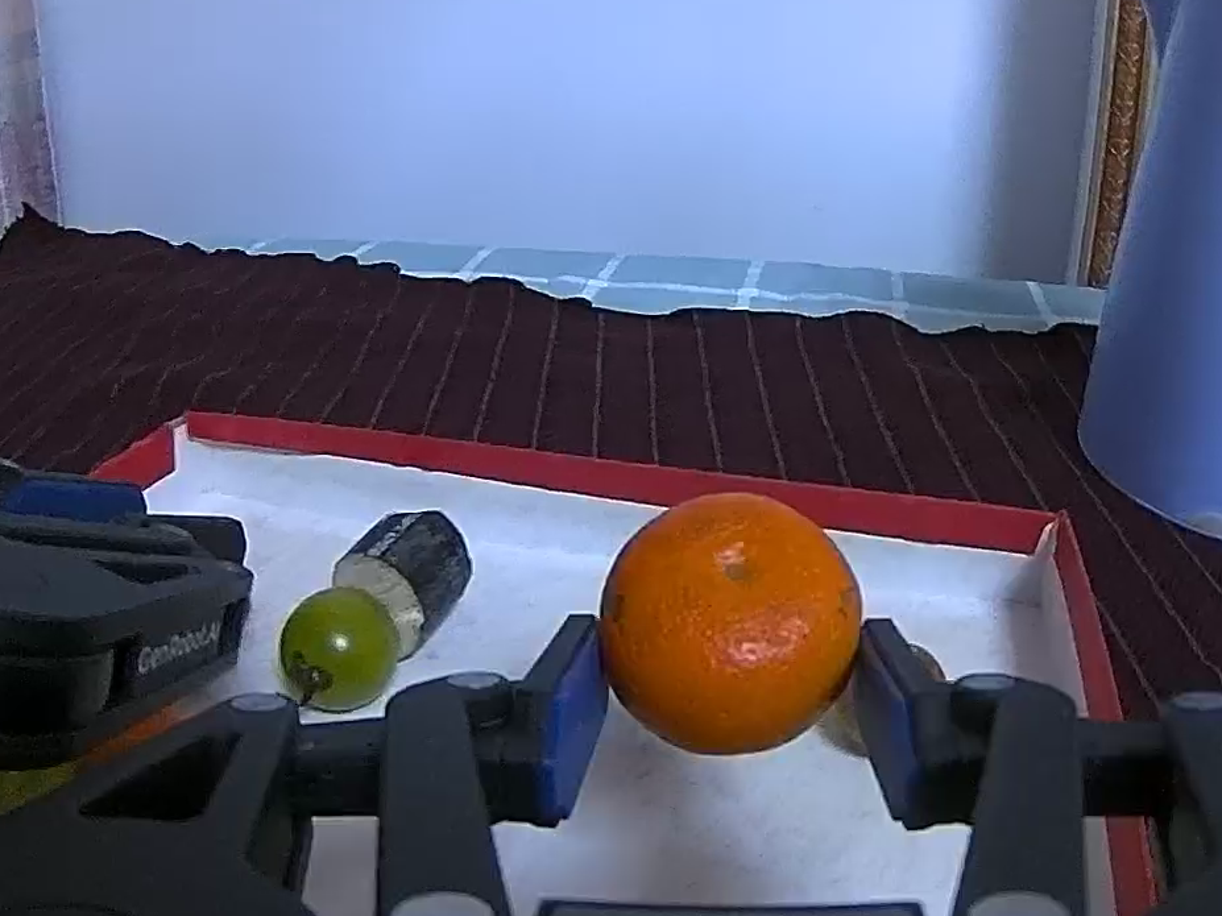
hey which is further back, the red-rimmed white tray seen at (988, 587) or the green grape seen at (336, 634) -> the red-rimmed white tray
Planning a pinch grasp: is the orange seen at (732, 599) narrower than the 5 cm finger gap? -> yes
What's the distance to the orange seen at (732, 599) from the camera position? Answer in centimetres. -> about 12.8 cm
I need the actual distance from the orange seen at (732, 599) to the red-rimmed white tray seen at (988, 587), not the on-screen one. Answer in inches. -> about 7.4 in
